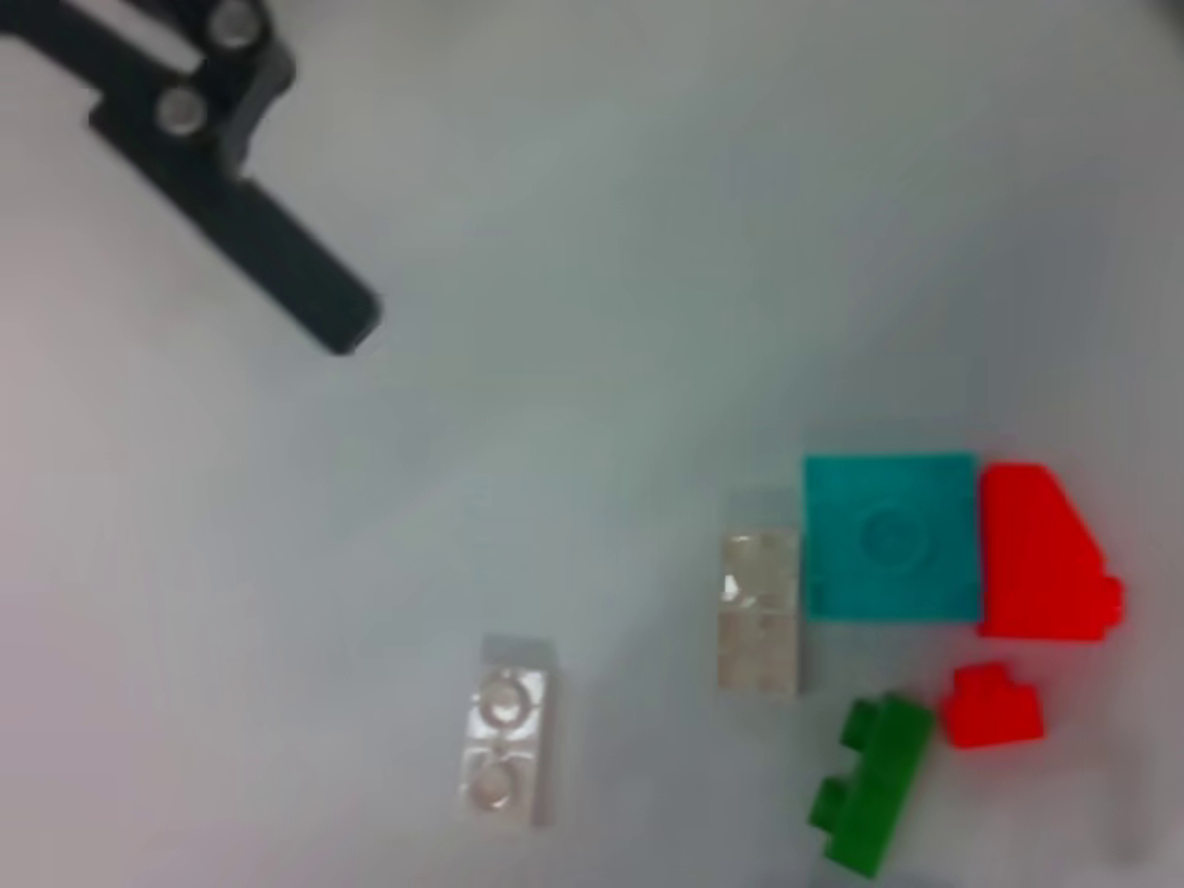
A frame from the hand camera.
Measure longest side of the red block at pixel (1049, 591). about 1.1 inches
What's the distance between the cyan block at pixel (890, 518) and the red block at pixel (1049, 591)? about 1.2 inches
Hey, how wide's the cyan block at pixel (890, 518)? about 1.2 inches
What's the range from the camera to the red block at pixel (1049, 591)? about 7.7 inches
